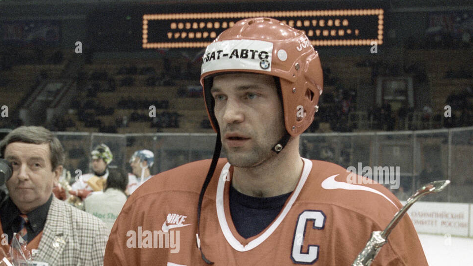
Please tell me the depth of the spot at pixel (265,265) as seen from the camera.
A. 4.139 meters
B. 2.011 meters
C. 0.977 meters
B
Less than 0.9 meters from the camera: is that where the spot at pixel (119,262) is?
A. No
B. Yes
A
